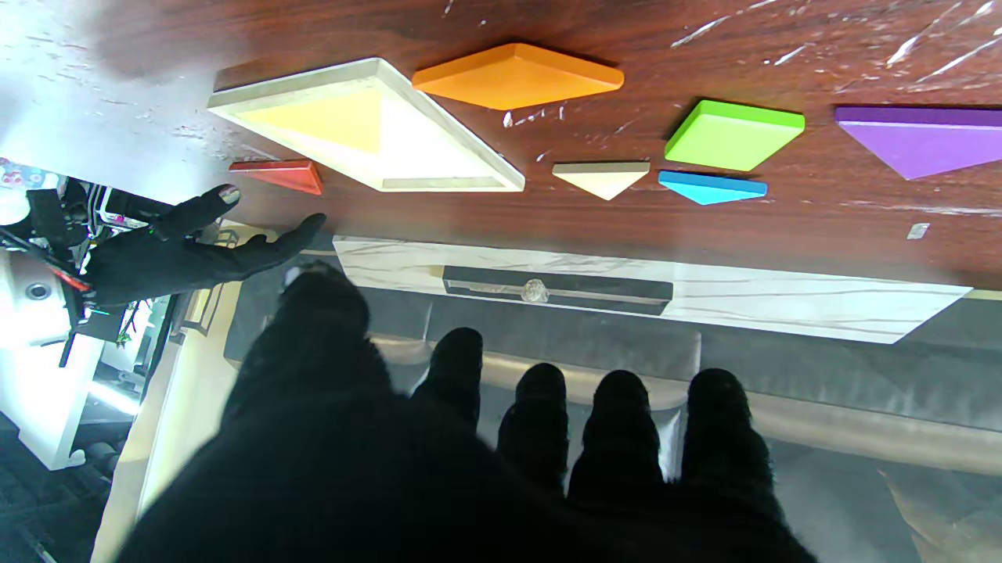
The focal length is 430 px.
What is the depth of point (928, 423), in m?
0.465
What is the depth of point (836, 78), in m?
0.165
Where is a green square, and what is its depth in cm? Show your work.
Pixel: (733, 134)
Opposite edges: (677, 128), (786, 144)
Size in the image = √((786 − 677)² + (144 − 128)²) = 110 px
Real size ≈ 5.1 cm
Distance from the camera = focal length × real size ÷ size in the image = 430 × 5.1 ÷ 110 = 19.9 cm
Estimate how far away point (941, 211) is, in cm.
26.9
